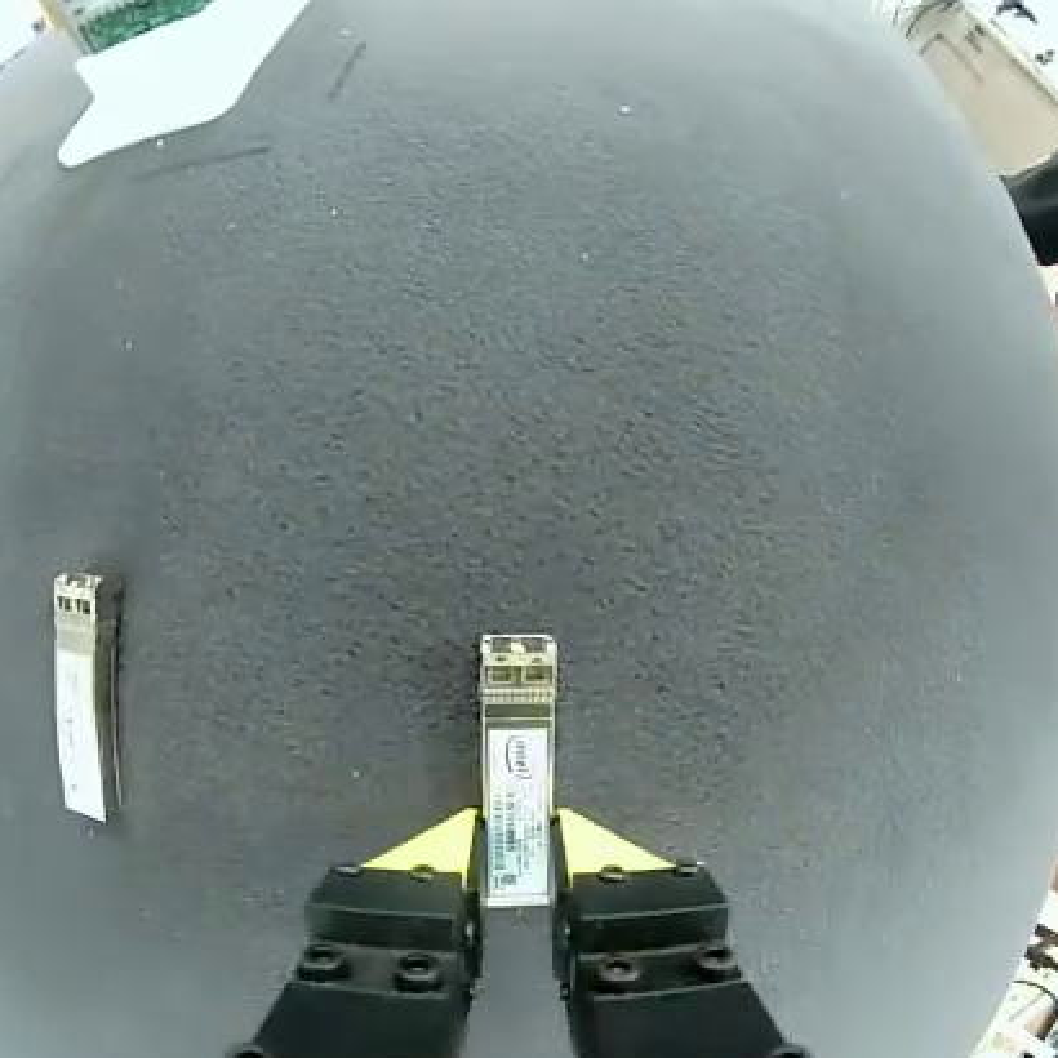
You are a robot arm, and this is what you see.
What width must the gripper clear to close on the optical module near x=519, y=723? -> 1.4 cm or so.
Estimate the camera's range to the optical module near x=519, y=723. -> Approximately 10.1 cm.
